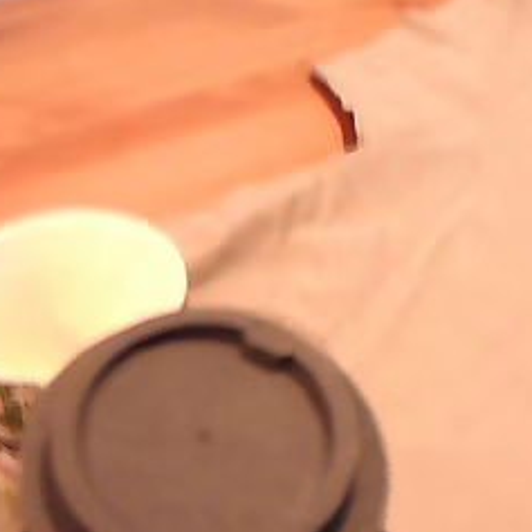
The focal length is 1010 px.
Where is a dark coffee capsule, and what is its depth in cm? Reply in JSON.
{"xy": [205, 472], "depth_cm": 9.5}
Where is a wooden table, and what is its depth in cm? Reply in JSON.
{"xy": [104, 79], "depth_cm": 59.3}
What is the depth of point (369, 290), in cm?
42.2
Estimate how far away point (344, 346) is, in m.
0.398
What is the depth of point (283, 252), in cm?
44.4
